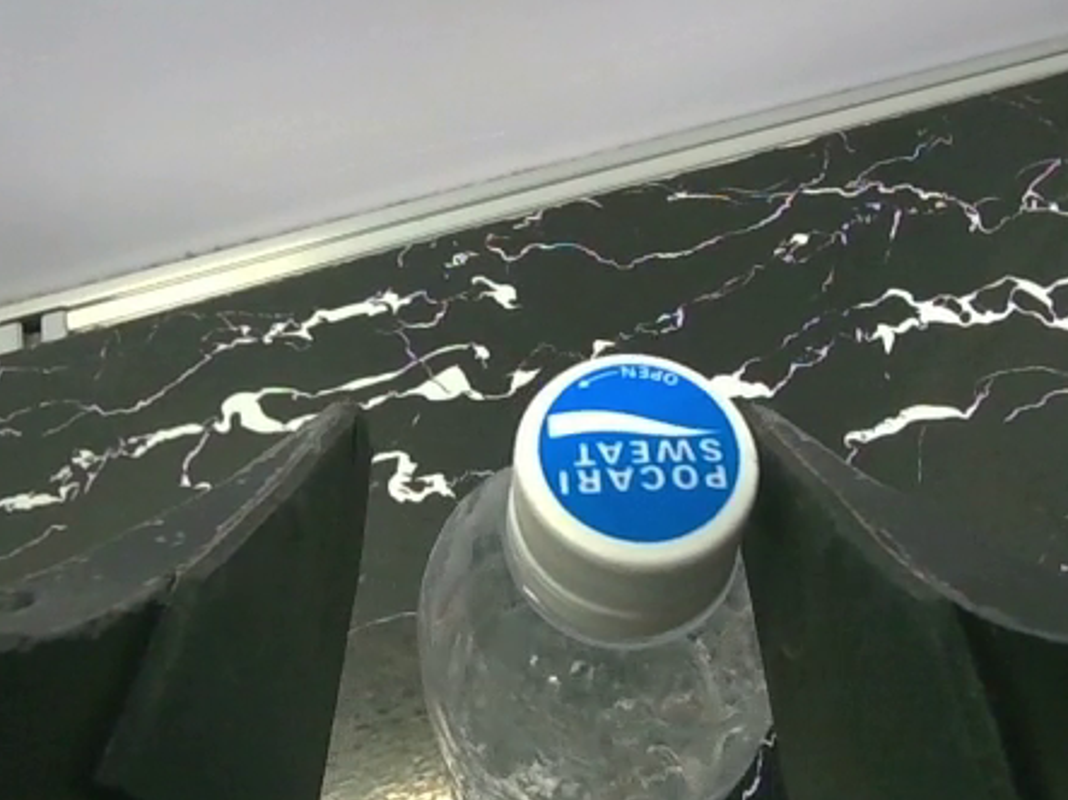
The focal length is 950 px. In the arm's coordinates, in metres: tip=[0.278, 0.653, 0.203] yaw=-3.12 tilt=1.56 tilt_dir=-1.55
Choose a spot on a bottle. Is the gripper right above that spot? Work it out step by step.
Bottle: at (587, 637)
Spot straight below the gripper: (540, 745)
Gap right in the image ≈ 0.006 m
Gap up in the image ≈ -0.033 m, after correcting for the viewing angle (in raw pixels, the point is above the landing spot)
Image right, in the arm's axes = (cos(yaw), sin(yaw)) = (cos(-3.12), sin(-3.12)) = (-1.000, -0.022)
Image up, in the arm's axes = (-sin(yaw), cos(yaw)) = (0.022, -1.000)
Move = gap right · image right + gap up · image up = 0.006 · (-1.000, -0.022) + (-0.033) · (0.022, -1.000) = (-0.007, 0.033) m
Goal = tip + move = (0.278, 0.653) + (-0.007, 0.033) = (0.271, 0.686) m
Length of the move = √((-0.007)² + 0.033²) = 0.034 m
Lined up (within 0.02 m)? 0.034 ≥ 0.02, so no
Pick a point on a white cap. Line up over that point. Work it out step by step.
White cap: at (635, 461)
Spot straight below the gripper: (540, 745)
Gap right in the image ≈ 0.012 m
Gap up in the image ≈ -0.018 m, after correcting for the viewing angle (in raw pixels, the point is above the landing spot)
Image right, in the arm's axes = (cos(yaw), sin(yaw)) = (cos(-3.12), sin(-3.12)) = (-1.000, -0.022)
Image up, in the arm's axes = (-sin(yaw), cos(yaw)) = (0.022, -1.000)
Move = gap right · image right + gap up · image up = 0.012 · (-1.000, -0.022) + (-0.018) · (0.022, -1.000) = (-0.012, 0.018) m
Goal = tip + move = (0.278, 0.653) + (-0.012, 0.018) = (0.266, 0.671) m
Length of the move = √((-0.012)² + 0.018²) = 0.022 m
Lined up to begin with (within 0.02 m)? 0.022 ≥ 0.02, so no
